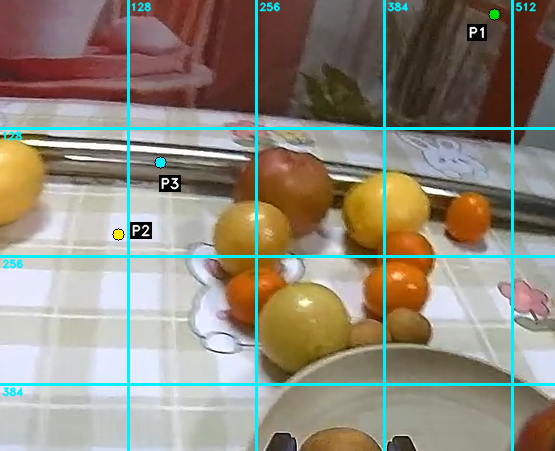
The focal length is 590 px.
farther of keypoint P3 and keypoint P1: keypoint P1
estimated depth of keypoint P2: 36 centimetres
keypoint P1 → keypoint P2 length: 61 centimetres
